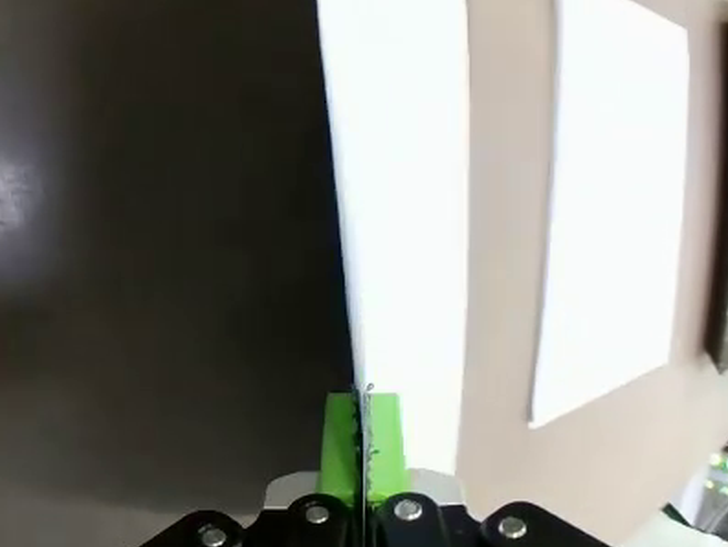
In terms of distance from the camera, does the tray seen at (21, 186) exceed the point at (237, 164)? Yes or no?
No.
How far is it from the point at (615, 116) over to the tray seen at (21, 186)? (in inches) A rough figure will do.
15
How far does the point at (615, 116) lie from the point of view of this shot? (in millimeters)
440
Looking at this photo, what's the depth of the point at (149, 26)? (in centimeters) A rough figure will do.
21
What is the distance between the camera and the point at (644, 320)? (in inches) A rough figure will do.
21
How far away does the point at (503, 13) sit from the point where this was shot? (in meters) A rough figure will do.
0.34
